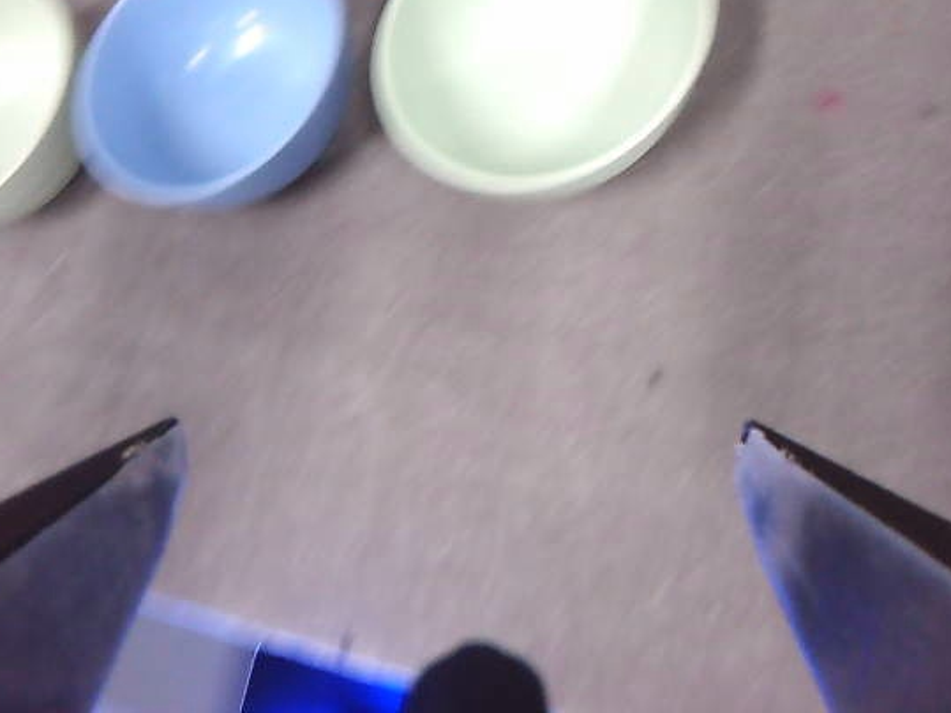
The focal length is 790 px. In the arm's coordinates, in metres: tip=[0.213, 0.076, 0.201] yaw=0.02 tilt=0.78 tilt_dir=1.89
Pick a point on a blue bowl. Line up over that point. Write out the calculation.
Blue bowl: at (214, 73)
Where the gripper would land: (600, 528)
Offset right in the image ≈ -0.193 m
Offset up in the image ≈ 0.235 m
Image right, in the arm's axes = (cos(yaw), sin(yaw)) = (cos(0.02), sin(0.02)) = (1.000, 0.020)
Image up, in the arm's axes = (-sin(yaw), cos(yaw)) = (-0.020, 1.000)
Move = offset right * image right + offset up * image up = -0.193 * (1.000, 0.020) + 0.235 * (-0.020, 1.000) = (-0.198, 0.231) m
Goal = tip + move = (0.213, 0.076) + (-0.198, 0.231) = (0.015, 0.307) m
Distance to move = sqrt((-0.198)^2 + 0.231^2) = 0.304 m
Lined up already (within 0.02 m)? 0.304 >= 0.02, so no
